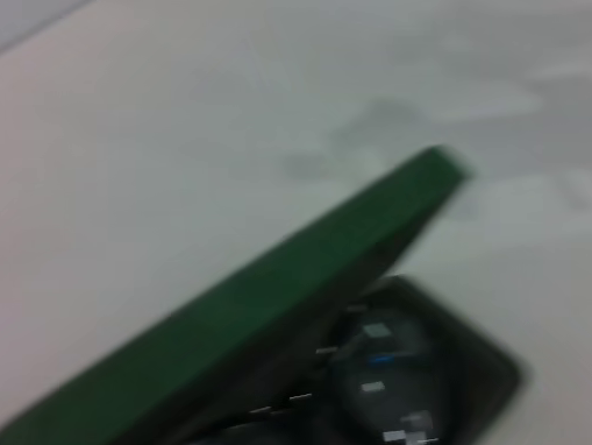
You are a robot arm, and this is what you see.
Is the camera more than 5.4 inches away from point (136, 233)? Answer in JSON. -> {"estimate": true}
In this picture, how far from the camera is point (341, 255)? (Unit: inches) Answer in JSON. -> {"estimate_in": 7.6}
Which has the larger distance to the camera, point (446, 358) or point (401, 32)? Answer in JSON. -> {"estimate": "point (401, 32)"}
